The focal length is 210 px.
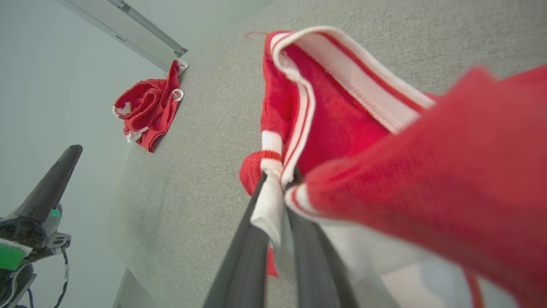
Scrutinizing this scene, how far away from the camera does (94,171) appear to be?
73.6 cm

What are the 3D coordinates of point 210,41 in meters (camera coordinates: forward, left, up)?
(0.428, 0.126, 0.228)

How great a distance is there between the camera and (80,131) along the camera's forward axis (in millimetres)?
711

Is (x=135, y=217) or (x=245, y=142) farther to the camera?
(x=135, y=217)

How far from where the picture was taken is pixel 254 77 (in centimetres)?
26.0

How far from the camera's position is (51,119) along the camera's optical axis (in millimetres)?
654

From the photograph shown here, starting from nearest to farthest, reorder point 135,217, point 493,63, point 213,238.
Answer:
point 493,63, point 213,238, point 135,217

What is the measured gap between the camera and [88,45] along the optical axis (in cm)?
73.0

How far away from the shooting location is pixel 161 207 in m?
0.308

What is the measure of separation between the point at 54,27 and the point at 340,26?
3.153 ft

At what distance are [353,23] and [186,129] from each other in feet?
0.861

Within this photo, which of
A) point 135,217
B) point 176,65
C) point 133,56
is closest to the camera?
point 135,217

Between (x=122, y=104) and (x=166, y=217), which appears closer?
(x=166, y=217)

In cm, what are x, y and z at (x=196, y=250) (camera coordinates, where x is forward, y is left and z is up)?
(22.9, 8.3, -10.8)

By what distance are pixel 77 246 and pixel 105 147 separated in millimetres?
352

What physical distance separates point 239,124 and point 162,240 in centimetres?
19.3

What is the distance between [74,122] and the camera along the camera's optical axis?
69.9cm

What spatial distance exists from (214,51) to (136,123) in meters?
0.191

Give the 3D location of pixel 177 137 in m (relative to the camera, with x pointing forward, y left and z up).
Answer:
(0.338, 0.152, 0.023)

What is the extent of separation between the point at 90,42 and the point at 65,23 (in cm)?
8.5

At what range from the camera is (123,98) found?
15.50 inches

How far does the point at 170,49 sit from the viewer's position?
0.963 meters

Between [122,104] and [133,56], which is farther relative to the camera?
[133,56]
